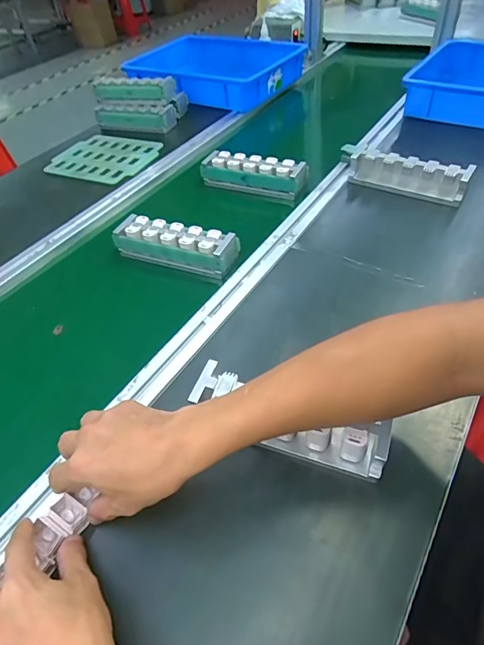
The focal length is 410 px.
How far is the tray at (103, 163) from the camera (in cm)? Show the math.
Endpoints: (43, 169), (163, 144)
Physical span ≈ 26.9 cm
Span in the image = √((163 - 43)² + (169 - 144)²) = 123 px
Depth = focal length × physical span / span in the image = 410 × 26.9 / 123 = 89.7 cm
